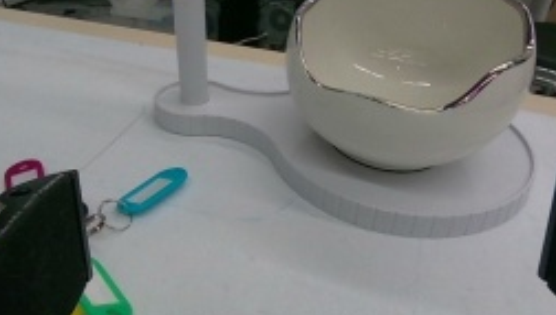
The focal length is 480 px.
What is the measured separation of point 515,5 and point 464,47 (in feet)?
0.125

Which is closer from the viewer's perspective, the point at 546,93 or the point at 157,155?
the point at 157,155

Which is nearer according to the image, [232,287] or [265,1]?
[232,287]

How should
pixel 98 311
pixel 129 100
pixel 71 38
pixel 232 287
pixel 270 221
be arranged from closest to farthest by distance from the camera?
pixel 98 311 < pixel 232 287 < pixel 270 221 < pixel 129 100 < pixel 71 38

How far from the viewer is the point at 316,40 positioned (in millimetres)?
293

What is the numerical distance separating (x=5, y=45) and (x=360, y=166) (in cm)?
36.3

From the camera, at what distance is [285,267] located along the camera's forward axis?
0.765 ft

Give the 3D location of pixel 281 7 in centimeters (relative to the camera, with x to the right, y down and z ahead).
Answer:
(1.1, -53.2, 171.8)

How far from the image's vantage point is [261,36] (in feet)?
5.865

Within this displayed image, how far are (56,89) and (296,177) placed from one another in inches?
8.61

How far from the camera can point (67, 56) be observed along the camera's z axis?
0.428 m

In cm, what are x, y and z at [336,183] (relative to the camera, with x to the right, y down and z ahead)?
(3.2, 1.5, 26.9)

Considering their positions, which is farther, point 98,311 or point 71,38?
point 71,38

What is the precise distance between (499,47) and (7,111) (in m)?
0.329

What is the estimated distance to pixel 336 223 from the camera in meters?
0.262

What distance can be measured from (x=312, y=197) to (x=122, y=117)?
6.20 inches

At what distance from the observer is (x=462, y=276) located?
0.235m

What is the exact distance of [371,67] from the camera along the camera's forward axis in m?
0.317

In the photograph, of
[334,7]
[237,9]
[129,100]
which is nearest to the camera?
[334,7]

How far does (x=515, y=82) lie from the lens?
23.6 centimetres

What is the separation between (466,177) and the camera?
0.281 meters

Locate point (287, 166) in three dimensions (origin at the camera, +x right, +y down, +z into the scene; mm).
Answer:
(6, 5, 284)

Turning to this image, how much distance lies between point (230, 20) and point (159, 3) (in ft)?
3.794
